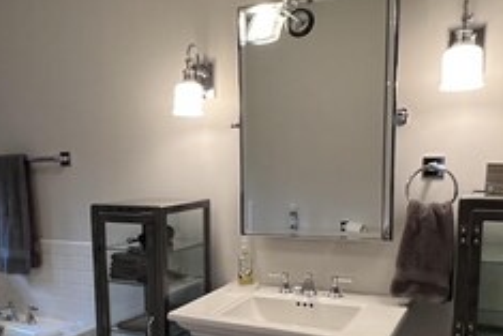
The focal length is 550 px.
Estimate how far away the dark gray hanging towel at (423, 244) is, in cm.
194.2
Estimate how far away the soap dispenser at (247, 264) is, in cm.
241.4
